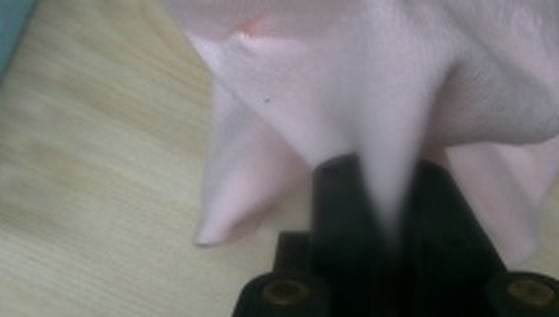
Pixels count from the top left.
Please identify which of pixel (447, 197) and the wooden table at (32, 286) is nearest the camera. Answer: pixel (447, 197)
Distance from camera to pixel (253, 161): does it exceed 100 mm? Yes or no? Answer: yes
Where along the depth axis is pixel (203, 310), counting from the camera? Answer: 216 mm
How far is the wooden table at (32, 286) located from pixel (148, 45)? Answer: 103 mm
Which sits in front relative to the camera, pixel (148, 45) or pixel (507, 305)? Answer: pixel (507, 305)
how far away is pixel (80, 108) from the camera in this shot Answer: 217 mm
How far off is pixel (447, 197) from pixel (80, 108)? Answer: 164 mm
